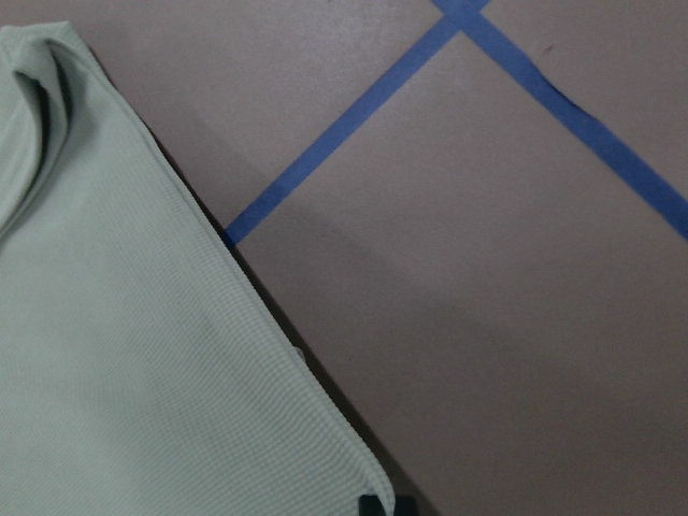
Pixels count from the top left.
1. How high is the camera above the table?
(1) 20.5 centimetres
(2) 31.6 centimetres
1
